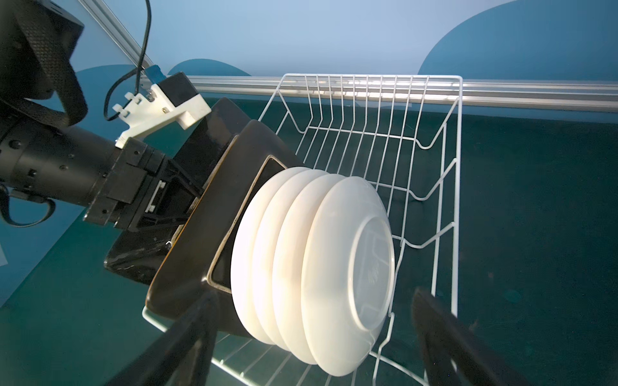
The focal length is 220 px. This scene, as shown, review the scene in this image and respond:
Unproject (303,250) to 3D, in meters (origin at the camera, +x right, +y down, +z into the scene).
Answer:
(-0.005, 0.059, 0.195)

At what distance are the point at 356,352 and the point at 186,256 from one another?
19.1 centimetres

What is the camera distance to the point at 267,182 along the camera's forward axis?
0.788 feet

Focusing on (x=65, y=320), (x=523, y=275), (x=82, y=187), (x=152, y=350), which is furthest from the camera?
(x=65, y=320)

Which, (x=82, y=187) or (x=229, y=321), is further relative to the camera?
(x=229, y=321)

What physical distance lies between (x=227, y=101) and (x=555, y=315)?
1.578 ft

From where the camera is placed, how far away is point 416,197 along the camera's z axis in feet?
1.23

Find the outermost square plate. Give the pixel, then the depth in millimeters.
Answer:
(140, 264), 204 millimeters

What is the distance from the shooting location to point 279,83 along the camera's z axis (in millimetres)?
467

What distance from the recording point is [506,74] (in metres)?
0.37

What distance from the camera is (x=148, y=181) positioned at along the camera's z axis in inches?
7.40

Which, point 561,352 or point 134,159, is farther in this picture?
point 561,352

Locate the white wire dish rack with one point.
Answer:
(455,167)

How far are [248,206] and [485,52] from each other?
0.44 m

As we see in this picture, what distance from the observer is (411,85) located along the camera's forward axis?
1.280 feet

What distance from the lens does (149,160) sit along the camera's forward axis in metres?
0.19

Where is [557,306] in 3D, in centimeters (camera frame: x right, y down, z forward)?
(31.0, 14.8, 27.0)

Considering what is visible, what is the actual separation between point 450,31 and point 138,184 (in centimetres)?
47.4

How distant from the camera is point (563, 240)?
0.995 ft
